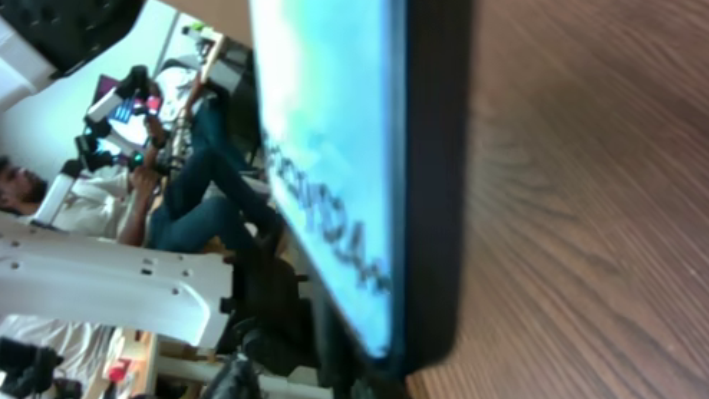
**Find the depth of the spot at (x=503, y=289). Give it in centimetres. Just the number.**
36.1

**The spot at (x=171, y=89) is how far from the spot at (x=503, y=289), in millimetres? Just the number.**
3490

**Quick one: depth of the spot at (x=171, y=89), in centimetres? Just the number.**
339.2

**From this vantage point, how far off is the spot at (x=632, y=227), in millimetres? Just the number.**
296

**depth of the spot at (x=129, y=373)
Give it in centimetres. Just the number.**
144.6

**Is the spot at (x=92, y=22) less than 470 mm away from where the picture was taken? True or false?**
true

